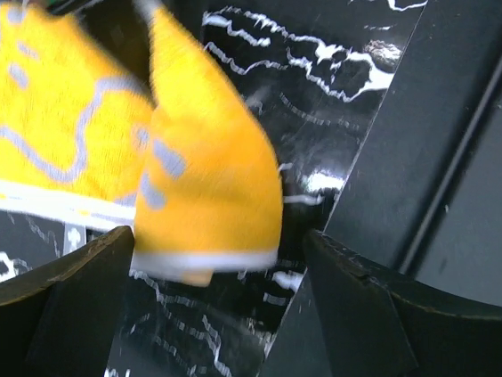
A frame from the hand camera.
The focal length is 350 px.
(1) In 3D, how far are the fingertips from the towel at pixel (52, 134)? Answer in m.
Solution: 0.126
